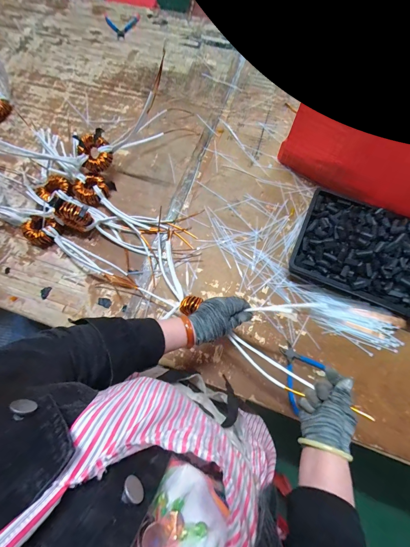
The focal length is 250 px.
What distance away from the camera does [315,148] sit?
0.644 meters

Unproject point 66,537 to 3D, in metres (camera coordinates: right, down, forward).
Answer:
(-0.078, 0.149, 0.139)

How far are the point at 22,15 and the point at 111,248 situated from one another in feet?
3.752

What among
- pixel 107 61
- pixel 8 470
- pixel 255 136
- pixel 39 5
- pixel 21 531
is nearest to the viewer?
pixel 21 531

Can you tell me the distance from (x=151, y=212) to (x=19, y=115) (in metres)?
0.562

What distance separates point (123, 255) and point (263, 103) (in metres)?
0.672

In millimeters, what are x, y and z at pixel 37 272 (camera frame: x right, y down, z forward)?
(-452, -2, 661)

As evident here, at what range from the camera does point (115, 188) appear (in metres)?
0.730

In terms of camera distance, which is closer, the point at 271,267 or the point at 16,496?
the point at 16,496

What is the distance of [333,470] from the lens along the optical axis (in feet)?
1.056

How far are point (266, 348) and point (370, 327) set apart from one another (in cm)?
25.3

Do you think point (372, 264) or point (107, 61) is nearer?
point (372, 264)

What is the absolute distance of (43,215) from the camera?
0.650 meters

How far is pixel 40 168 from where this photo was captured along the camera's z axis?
74.6 cm

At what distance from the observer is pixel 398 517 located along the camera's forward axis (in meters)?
1.339

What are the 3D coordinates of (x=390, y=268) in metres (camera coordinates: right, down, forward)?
(0.412, -0.012, 0.546)

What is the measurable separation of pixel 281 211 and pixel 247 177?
0.150m

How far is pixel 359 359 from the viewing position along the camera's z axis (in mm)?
576

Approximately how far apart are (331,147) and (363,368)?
1.785 feet

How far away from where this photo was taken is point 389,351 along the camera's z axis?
22.67 inches

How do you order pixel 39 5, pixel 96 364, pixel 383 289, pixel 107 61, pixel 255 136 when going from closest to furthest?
pixel 96 364
pixel 383 289
pixel 255 136
pixel 107 61
pixel 39 5

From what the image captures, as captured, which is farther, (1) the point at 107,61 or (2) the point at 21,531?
(1) the point at 107,61

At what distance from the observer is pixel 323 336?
0.593m
